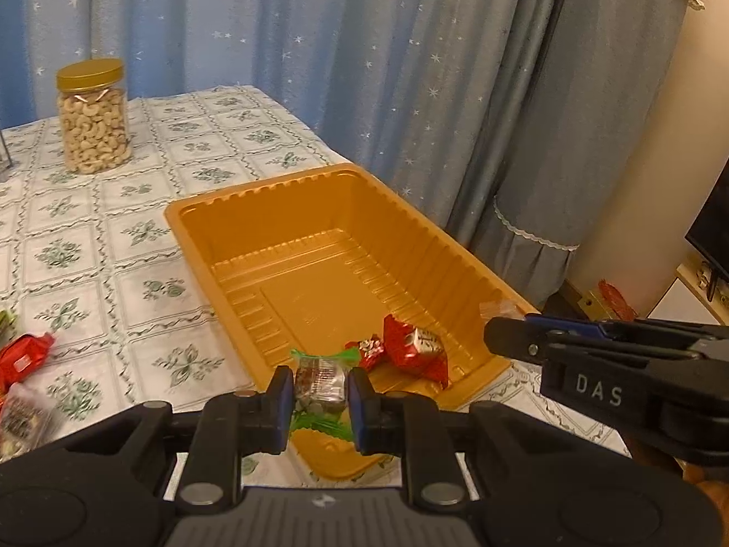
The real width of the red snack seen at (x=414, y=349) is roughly 3.4 centimetres.
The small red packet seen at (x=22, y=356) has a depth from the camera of 24.5 centimetres.
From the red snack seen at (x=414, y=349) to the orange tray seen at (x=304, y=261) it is 15.6 centimetres.
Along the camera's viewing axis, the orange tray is 39.9 centimetres out.
